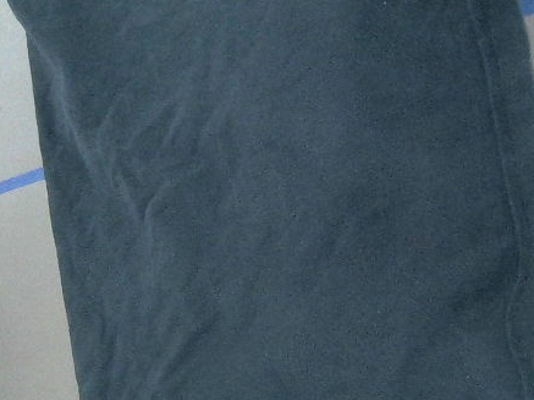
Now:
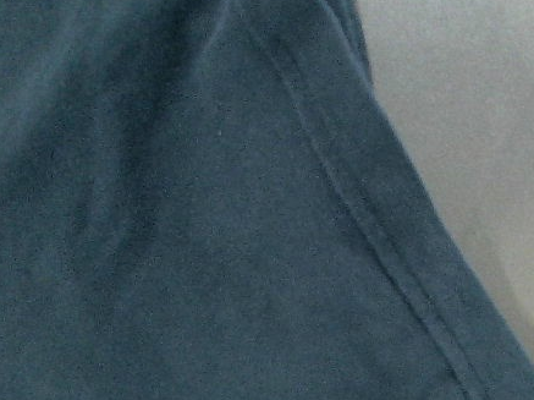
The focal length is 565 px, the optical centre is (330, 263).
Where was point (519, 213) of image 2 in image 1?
out of view
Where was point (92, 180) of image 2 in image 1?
[377, 365]
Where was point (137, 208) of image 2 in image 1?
[400, 393]
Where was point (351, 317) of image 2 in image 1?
out of view
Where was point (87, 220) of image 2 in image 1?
[367, 386]
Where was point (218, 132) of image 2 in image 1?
[467, 374]
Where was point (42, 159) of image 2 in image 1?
[350, 339]
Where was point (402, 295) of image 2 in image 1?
out of view
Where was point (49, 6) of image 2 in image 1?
[383, 255]
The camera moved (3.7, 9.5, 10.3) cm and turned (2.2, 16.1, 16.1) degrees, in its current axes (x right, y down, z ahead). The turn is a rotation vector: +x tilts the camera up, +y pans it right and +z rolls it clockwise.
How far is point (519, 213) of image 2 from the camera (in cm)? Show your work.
In image 1: out of view, so can't triangulate
Depth ≈ 16.9 cm
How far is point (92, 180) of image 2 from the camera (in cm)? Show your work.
In image 1: (377, 365)
Lens distortion: small
Without the rotation = (377, 365) rotated by (-2.2, -16.1, -16.1) degrees = (249, 394)
Disparity in y = 394 - 180 = 214 px
Pixels from centre = 394 - 263 = 131 px
Depth = (focal length × move down - pixels from centre × move ahead) / disparity = (565 × 9.5 - 131 × 10.3) / 214 = (5367.5 - 1349.3) / 214 = 4018.2 / 214 = 18.8 cm
